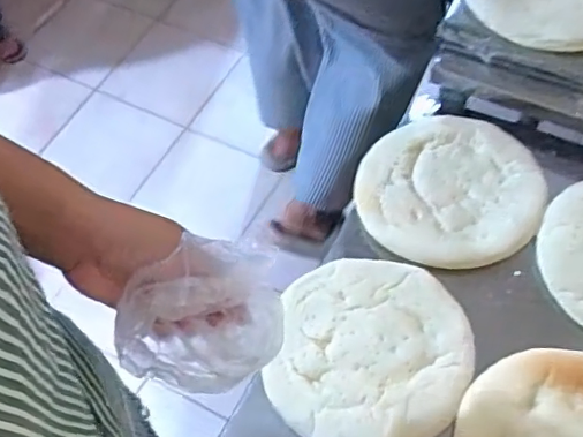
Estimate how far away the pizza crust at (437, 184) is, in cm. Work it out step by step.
Opposite edges: (352, 192), (547, 192)
Physical span ~ 21.5 cm
Span in the image = 547 - 352 = 195 px
Focal length ~ 650 px
Depth = focal length * physical span / span in the image = 650 * 21.5 / 195 = 71.7 cm
